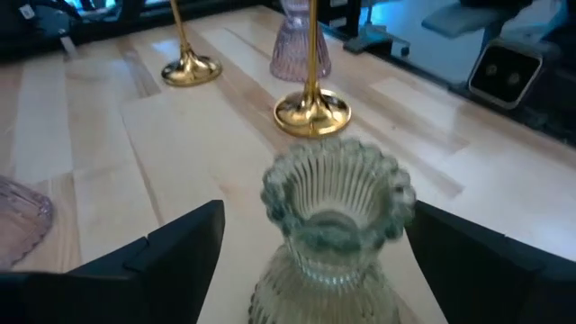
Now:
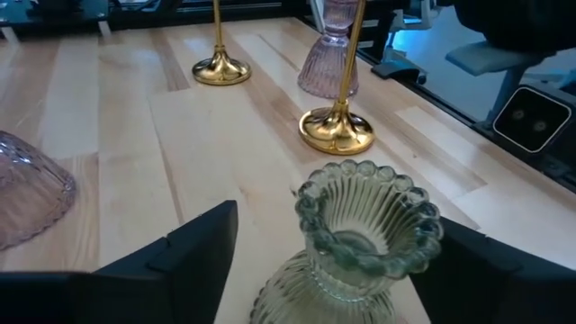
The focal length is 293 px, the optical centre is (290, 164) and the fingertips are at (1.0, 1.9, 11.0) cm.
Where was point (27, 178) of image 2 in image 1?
out of view
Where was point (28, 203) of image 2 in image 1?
[3, 232]
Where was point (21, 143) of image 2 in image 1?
out of view
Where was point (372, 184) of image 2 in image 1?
[340, 160]
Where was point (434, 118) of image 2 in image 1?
[411, 86]
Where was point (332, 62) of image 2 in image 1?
[300, 44]
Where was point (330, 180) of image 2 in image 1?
[296, 163]
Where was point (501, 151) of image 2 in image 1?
[482, 109]
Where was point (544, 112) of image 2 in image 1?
[515, 64]
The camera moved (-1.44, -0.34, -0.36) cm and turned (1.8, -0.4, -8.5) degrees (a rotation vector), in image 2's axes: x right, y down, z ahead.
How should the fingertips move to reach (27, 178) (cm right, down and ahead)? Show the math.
In image 1: out of view, so can't triangulate
Depth ≈ 16.7 cm
Right of the camera ≈ -15.2 cm
Down from the camera ≈ 0.8 cm
From the fingertips = (right, down, depth) - fingertips = (-15.2, 0.8, 16.7) - (1.0, 1.9, 11.0) = (-16.2, -1.1, 5.7) cm
Between the fingers? no
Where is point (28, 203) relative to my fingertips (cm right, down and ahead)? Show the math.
In image 1: (3, 232)
Lens distortion: small
Corrected for the turn = (3, 232) rotated by (-1.8, 0.4, 8.5) degrees = (-2, 198)
Shift in x = -2 - 28 = -30 px
Pixels from centre = -2 - 290 = -292 px
Depth = (focal length * move right - pixels from centre * move ahead) / shift = (293 * (-1.44) - (-292) * (-0.36)) / (-30) = (-421.92 - 105.12) / (-30) = -527.04 / (-30) = 17.6 cm
Right of the camera ≈ -16.0 cm
Down from the camera ≈ 2.4 cm
From the fingertips = (right, down, depth) - fingertips = (-16.0, 2.4, 17.6) - (1.0, 1.9, 11.0) = (-17.0, 0.5, 6.6) cm
Between the fingers? no
